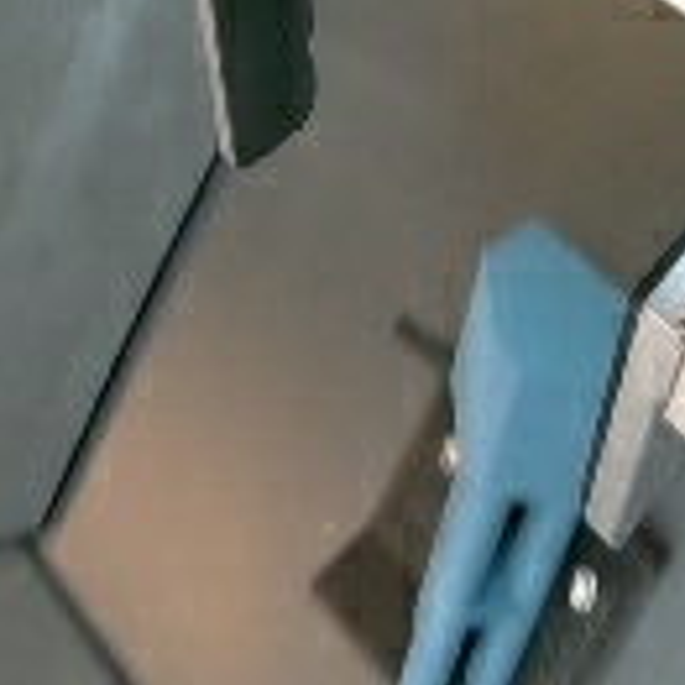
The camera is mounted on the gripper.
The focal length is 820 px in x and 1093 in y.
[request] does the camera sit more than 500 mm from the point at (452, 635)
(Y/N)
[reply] N
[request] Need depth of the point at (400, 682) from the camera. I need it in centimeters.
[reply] ~33.7 cm
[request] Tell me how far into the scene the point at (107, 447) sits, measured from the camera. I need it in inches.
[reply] ~19.1 in
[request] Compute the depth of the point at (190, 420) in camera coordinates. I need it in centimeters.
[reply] ~46.0 cm
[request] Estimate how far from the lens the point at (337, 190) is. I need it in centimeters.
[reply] ~43.5 cm
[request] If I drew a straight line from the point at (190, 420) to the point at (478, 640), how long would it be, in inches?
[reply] ~7.4 in
